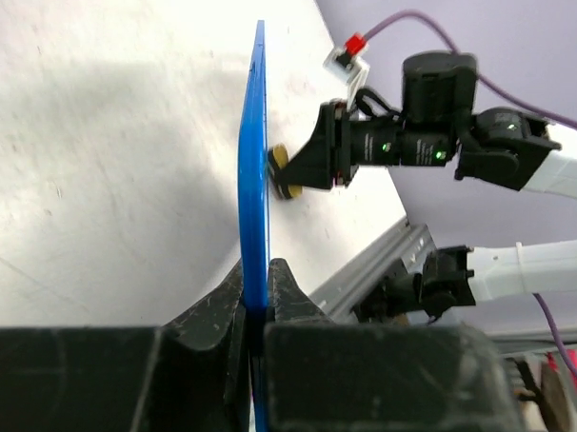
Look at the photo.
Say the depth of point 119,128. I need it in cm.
35.5

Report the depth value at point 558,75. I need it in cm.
66.0

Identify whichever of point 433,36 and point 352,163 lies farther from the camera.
point 433,36

